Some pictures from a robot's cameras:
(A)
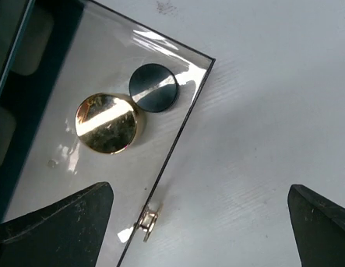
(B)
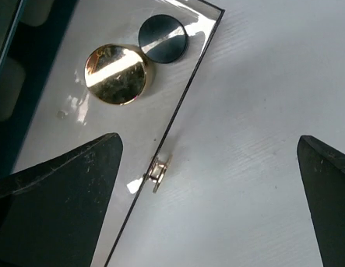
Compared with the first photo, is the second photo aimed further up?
no
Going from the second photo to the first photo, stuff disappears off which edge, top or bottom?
bottom
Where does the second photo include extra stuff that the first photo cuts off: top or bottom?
bottom
